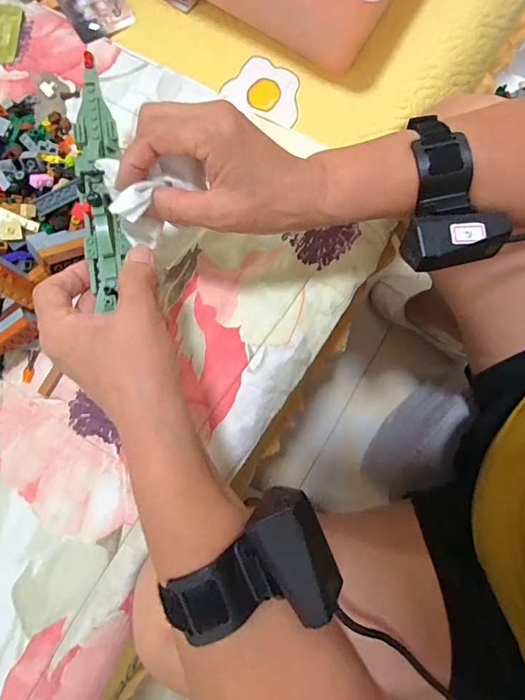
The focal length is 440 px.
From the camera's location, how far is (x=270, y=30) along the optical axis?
407 mm

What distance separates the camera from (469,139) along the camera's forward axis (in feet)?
0.896

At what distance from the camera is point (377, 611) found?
13.07 inches

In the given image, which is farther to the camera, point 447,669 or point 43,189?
point 43,189

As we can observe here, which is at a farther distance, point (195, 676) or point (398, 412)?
point (398, 412)

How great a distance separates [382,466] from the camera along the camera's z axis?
2.098 ft

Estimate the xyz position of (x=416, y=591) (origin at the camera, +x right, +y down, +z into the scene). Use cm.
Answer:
(12.4, 19.2, 36.3)

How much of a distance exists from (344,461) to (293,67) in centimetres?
64.5

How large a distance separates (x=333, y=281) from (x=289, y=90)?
194 millimetres

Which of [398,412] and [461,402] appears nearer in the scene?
[461,402]

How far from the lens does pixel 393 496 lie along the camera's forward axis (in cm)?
54.1

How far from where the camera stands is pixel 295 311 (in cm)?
38.7

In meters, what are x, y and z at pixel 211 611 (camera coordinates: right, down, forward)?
(-0.026, 0.135, 0.243)

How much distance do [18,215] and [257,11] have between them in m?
0.290

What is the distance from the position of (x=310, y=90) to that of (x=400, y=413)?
52.0cm

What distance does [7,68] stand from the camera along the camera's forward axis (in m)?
0.423

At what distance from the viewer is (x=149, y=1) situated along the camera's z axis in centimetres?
42.4

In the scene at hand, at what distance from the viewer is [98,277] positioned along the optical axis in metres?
0.294

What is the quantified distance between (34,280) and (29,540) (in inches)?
8.22

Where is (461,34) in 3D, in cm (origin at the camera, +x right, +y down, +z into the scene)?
(20.4, -32.4, 41.1)

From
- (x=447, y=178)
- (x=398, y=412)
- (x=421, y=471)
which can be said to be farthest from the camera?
(x=398, y=412)

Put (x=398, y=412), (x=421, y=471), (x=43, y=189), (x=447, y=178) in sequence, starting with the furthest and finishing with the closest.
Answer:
(x=398, y=412) → (x=421, y=471) → (x=43, y=189) → (x=447, y=178)

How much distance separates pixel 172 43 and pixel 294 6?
132mm
